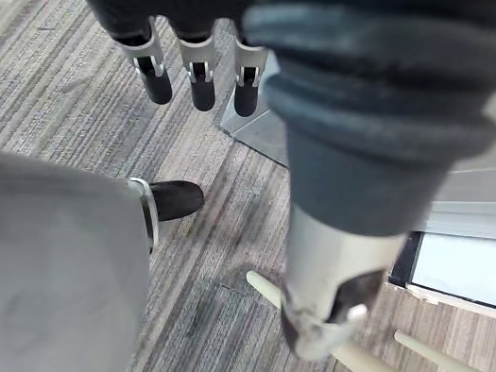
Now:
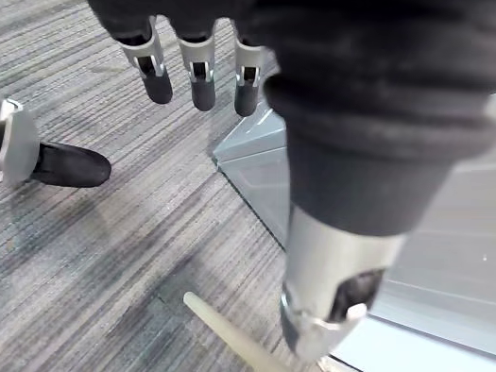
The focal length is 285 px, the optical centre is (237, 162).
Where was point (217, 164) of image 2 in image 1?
[231, 135]
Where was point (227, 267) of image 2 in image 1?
[280, 235]
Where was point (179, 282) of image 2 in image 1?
[237, 265]
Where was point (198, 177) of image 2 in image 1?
[216, 156]
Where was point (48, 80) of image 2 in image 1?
[28, 121]
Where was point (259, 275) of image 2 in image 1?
hidden
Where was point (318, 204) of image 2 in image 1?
on the gripper
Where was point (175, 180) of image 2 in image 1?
[194, 169]
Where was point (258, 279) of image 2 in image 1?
hidden
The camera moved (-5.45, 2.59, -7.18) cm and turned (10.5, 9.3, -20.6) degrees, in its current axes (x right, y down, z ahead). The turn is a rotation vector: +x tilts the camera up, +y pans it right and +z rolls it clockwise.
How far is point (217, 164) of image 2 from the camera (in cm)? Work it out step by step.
Same point in image 1: (231, 135)
Lens distortion: small
With the camera's turn undone = (231, 135) rotated by (-10.5, -9.3, 20.6) degrees = (186, 178)
Parallax in x = 186 − 217 = -31 px
Pixels from centre = 186 − 237 = -51 px
Depth = (focal length × move right − pixels from centre × move ahead) / parallax = (285 × (-5.45) − (-51) × (-7.18)) / (-31) = (-1553.25 − 366.18) / (-31) = -1919.43 / (-31) = 61.9 cm
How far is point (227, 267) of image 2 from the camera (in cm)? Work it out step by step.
Same point in image 1: (280, 235)
Lens distortion: small
With the camera's turn undone = (280, 235) rotated by (-10.5, -9.3, 20.6) degrees = (196, 296)
Parallax in x = 196 − 227 = -31 px
Pixels from centre = 196 − 237 = -41 px
Depth = (focal length × move right − pixels from centre × move ahead) / parallax = (285 × (-5.45) − (-41) × (-7.18)) / (-31) = (-1553.25 − 294.38) / (-31) = -1847.63 / (-31) = 59.6 cm
